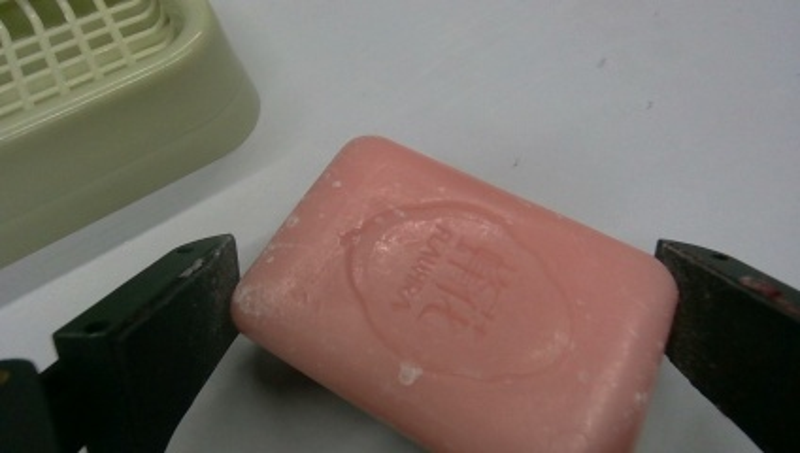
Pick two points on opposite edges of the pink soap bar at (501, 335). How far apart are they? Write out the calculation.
Actual size ≈ 6.8 cm
Edge pixels: (274, 236), (648, 399)
Apparent size = √((648 − 274)² + (399 − 236)²) = 408 px
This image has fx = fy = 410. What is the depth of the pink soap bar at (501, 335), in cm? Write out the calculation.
Depth = focal length × actual size ÷ apparent size = 410 × 6.8 ÷ 408 = 6.8 cm
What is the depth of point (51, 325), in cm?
10.2
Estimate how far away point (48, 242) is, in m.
0.112
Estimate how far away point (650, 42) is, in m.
0.146
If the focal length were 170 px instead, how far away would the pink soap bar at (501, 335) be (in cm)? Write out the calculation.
Depth = focal length × actual size ÷ apparent size = 170 × 6.8 ÷ 408 = 2.8 cm
